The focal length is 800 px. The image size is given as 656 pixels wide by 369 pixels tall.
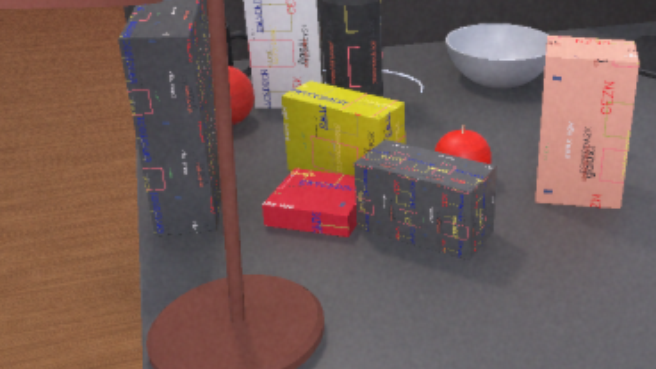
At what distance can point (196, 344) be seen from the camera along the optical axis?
26.39 inches

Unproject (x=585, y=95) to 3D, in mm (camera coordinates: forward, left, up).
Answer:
(778, -258, 91)

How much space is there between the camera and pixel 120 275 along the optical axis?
2.279 m

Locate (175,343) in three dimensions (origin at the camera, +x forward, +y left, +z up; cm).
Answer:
(67.5, 11.6, -12.4)

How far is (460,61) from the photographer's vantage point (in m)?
1.112

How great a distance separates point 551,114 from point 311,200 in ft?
0.861

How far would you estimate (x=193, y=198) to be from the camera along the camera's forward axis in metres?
0.830

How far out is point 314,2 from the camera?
3.403 feet

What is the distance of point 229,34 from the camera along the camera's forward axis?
1.114m

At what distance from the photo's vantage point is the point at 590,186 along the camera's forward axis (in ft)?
2.708

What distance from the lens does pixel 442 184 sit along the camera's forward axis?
746mm
